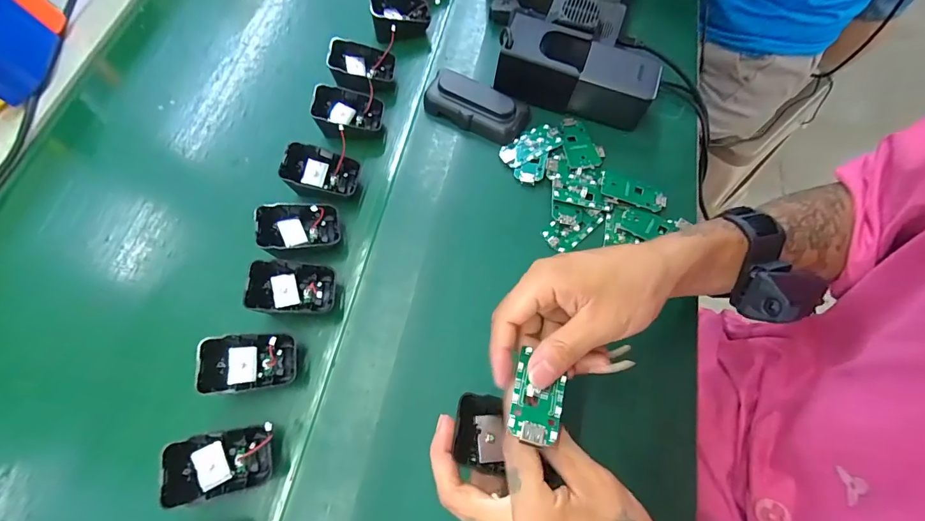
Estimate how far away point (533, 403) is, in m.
0.254
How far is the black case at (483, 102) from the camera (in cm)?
42.8
